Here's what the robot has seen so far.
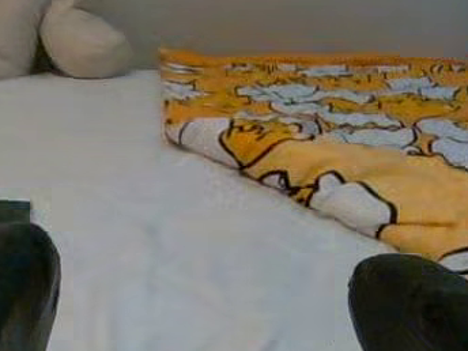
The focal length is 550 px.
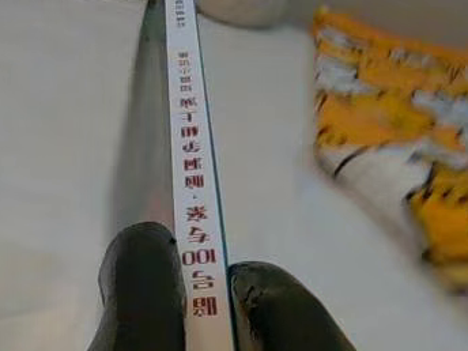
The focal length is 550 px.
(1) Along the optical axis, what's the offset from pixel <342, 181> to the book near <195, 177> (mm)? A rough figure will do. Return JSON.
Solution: {"answer_mm": -432}
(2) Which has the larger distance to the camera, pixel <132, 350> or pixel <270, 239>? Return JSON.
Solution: {"answer": "pixel <270, 239>"}
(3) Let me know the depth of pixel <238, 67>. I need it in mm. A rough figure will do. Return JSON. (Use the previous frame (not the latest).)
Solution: {"answer_mm": 1320}
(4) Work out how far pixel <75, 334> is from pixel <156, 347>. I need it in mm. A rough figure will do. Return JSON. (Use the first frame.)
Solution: {"answer_mm": 58}
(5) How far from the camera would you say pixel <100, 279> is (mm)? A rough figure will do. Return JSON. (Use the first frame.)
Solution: {"answer_mm": 428}
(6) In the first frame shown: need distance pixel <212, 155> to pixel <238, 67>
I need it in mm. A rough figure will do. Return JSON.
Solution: {"answer_mm": 648}
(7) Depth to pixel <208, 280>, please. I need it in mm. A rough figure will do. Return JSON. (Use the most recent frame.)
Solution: {"answer_mm": 92}
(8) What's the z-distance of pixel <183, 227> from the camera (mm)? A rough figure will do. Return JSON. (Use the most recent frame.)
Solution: {"answer_mm": 101}
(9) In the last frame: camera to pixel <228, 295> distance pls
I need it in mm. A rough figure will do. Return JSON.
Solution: {"answer_mm": 90}
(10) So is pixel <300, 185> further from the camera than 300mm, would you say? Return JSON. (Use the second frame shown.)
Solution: {"answer": true}
